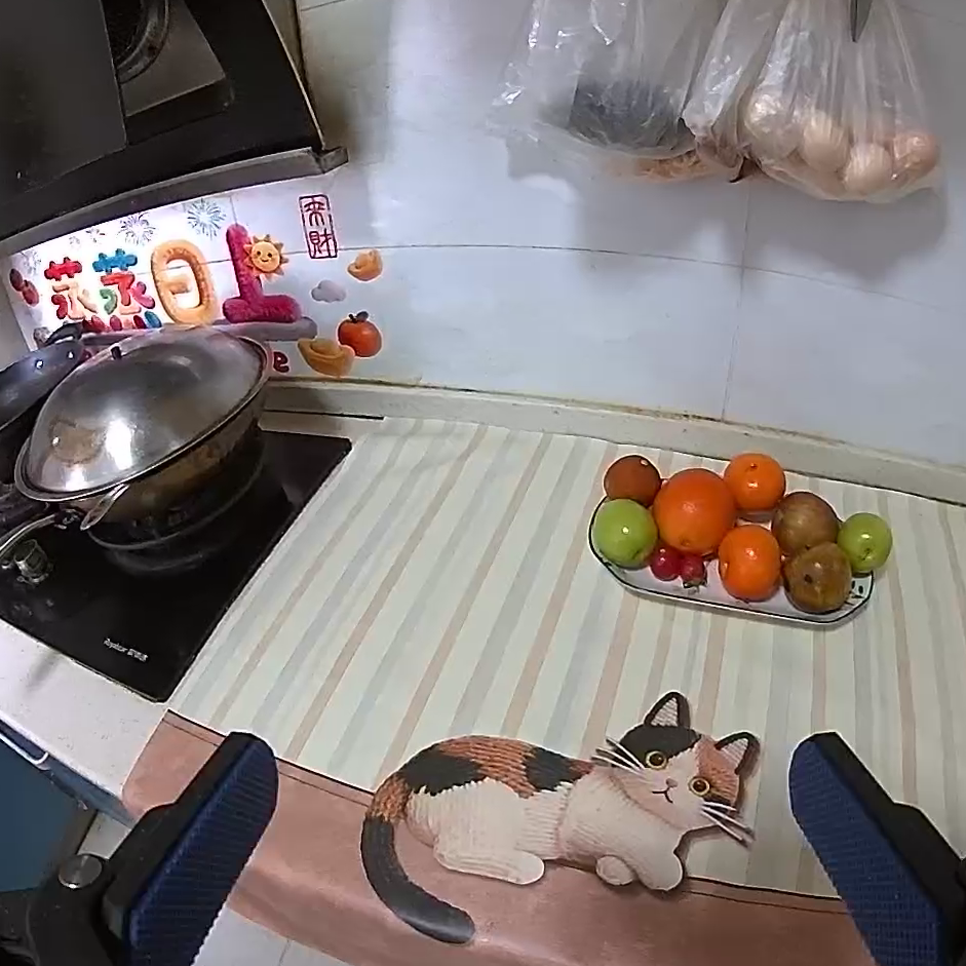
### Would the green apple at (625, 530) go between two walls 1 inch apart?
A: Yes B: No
B

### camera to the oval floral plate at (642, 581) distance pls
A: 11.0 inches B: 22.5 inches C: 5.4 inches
B

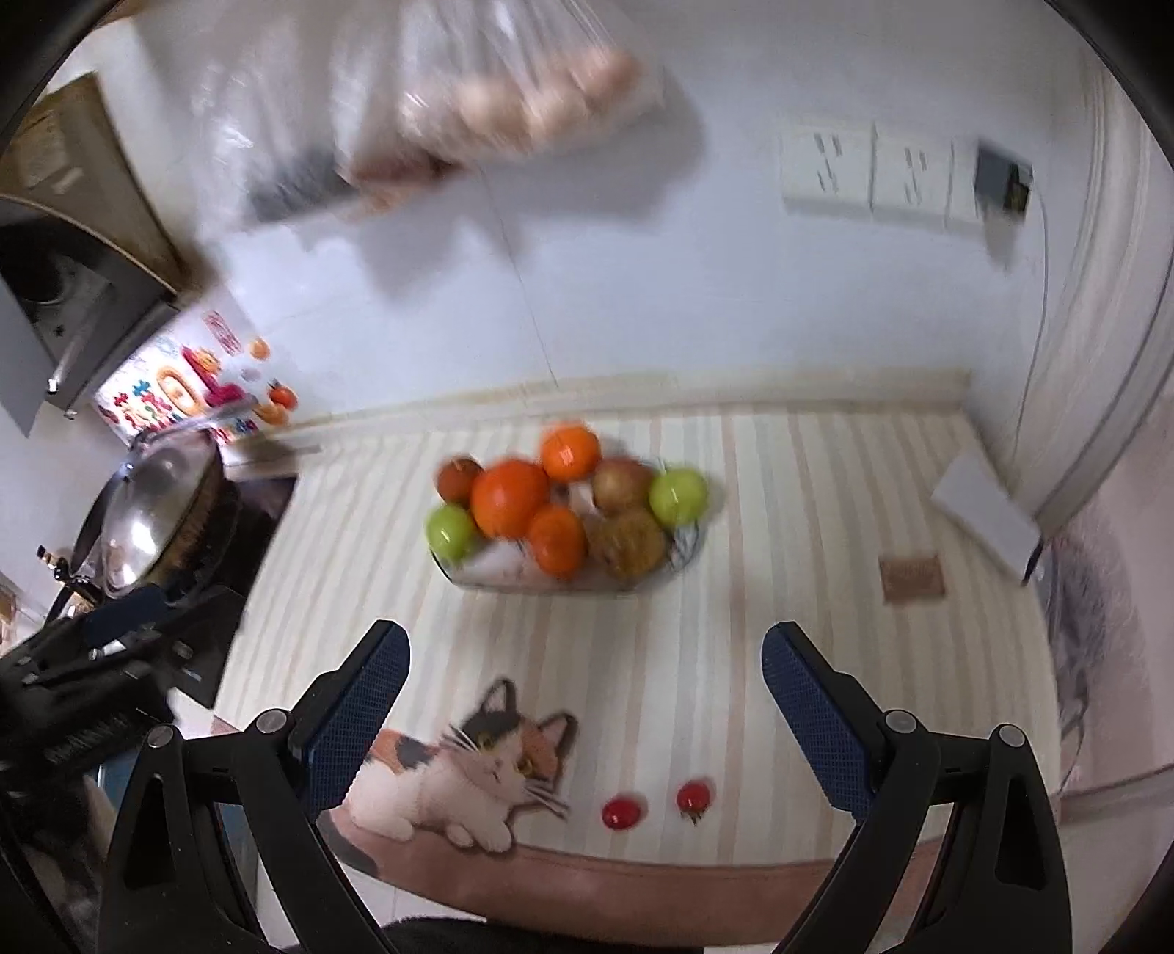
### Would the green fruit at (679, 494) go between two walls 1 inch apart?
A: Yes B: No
B

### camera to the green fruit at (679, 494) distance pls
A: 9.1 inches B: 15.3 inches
B

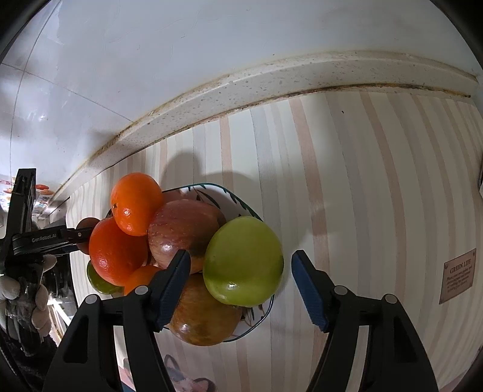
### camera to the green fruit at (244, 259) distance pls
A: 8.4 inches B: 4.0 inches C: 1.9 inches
B

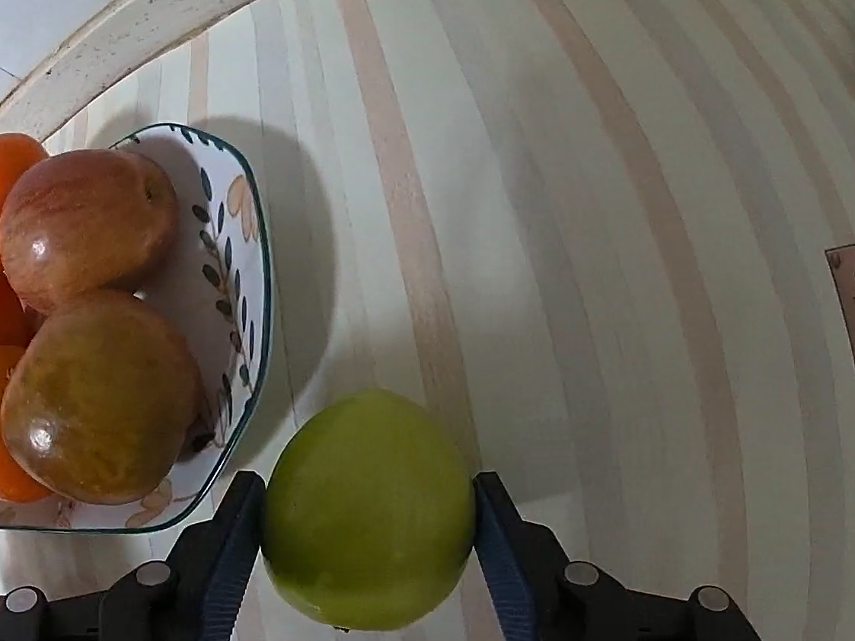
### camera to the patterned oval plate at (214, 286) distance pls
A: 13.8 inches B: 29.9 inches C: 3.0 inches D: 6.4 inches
D

